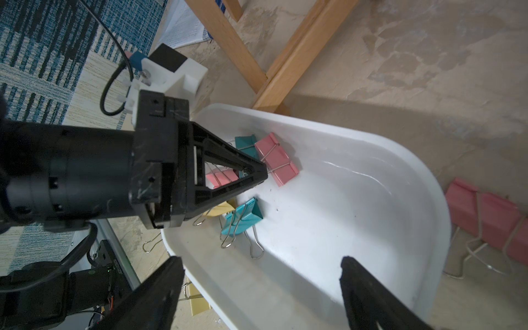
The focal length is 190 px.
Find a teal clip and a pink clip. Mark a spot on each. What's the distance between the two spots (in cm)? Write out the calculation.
Teal clip: pixel (235, 226), depth ≈ 21.9 cm
Pink clip: pixel (283, 168), depth ≈ 19.6 cm
Offset across the image ≈ 8.3 cm
Depth offset = 21.9 - 19.6 = 2.3 cm
Straight-line distance = √(offset across the image² + depth offset²) = √(8.3² + 2.3²) = 8.6 cm
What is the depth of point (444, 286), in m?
0.134
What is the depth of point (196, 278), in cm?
17.7
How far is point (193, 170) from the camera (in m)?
0.122
